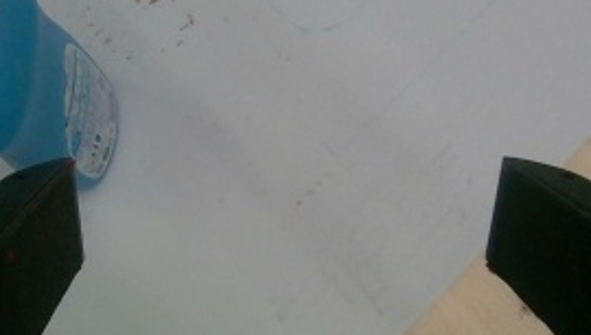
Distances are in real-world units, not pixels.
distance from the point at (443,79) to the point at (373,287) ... 16.4 cm
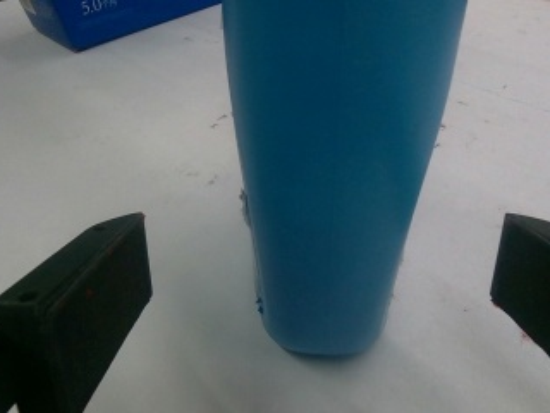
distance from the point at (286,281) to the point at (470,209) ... 13.6 cm
